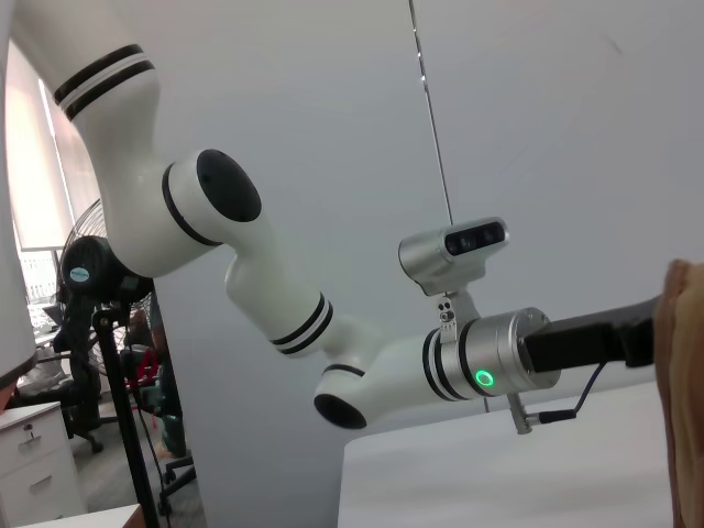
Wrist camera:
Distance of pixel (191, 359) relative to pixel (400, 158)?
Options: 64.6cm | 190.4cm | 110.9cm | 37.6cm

37.6cm

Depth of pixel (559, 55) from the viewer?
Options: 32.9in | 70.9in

32.9in

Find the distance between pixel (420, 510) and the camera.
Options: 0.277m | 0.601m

0.601m

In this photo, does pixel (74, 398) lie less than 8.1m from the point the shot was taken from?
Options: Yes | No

Yes

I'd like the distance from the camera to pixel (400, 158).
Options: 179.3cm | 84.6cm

84.6cm

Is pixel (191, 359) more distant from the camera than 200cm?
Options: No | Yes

No

